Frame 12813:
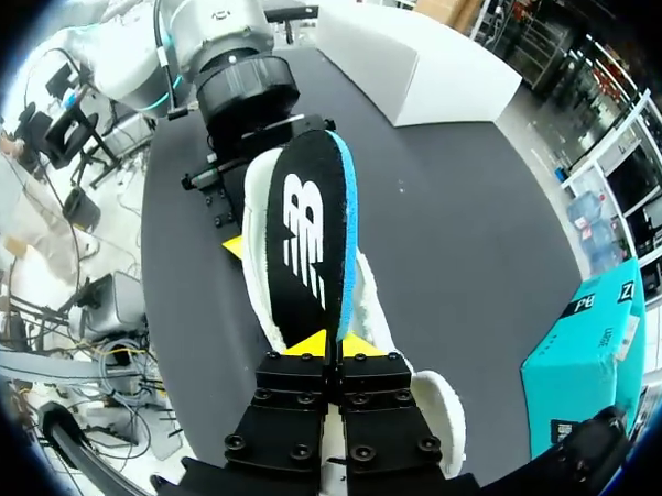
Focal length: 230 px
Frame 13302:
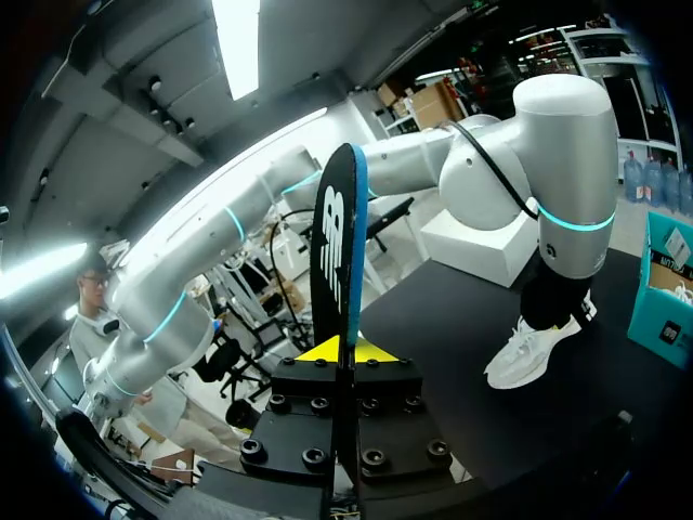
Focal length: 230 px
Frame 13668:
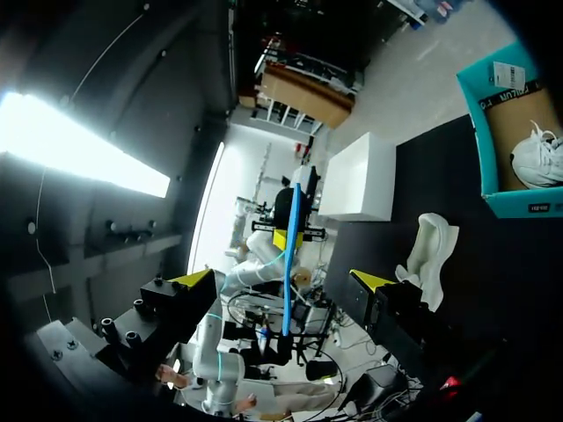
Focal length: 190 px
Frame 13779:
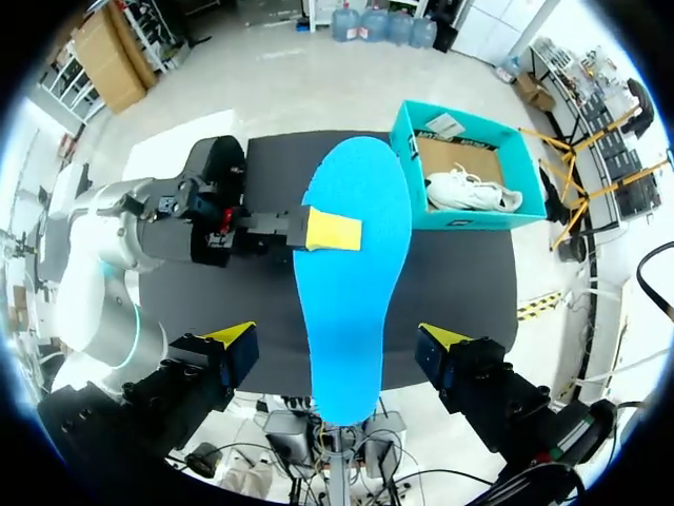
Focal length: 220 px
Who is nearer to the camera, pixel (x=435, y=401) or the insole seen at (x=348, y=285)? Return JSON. {"answer": "insole seen at (x=348, y=285)"}
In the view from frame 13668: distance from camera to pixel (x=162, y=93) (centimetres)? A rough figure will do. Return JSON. {"answer_cm": 232}
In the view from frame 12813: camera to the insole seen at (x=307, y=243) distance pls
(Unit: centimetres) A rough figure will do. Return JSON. {"answer_cm": 12}
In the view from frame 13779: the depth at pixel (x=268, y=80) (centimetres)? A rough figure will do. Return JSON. {"answer_cm": 151}
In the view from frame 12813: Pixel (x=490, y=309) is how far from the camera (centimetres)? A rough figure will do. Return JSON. {"answer_cm": 23}
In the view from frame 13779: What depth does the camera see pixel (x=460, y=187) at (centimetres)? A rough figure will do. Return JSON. {"answer_cm": 48}
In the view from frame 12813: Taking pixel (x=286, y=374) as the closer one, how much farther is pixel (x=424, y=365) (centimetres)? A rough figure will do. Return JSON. {"answer_cm": 13}
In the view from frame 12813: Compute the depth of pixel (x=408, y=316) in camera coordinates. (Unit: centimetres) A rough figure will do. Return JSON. {"answer_cm": 23}
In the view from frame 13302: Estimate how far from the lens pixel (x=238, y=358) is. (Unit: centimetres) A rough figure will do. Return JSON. {"answer_cm": 187}
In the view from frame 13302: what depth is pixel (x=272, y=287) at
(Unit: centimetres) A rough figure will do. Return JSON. {"answer_cm": 396}
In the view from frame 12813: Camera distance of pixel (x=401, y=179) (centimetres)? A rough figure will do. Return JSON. {"answer_cm": 29}
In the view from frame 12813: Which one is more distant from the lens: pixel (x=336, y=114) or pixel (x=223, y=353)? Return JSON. {"answer": "pixel (x=336, y=114)"}
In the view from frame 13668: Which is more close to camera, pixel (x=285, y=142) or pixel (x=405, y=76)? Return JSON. {"answer": "pixel (x=405, y=76)"}
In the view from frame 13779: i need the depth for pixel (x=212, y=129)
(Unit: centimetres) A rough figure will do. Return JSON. {"answer_cm": 41}
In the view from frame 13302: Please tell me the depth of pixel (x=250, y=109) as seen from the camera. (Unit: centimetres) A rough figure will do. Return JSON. {"answer_cm": 378}
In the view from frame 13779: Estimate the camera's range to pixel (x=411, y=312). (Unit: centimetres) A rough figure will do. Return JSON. {"answer_cm": 51}
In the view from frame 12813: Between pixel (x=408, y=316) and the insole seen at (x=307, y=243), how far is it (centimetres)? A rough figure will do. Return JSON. {"answer_cm": 16}
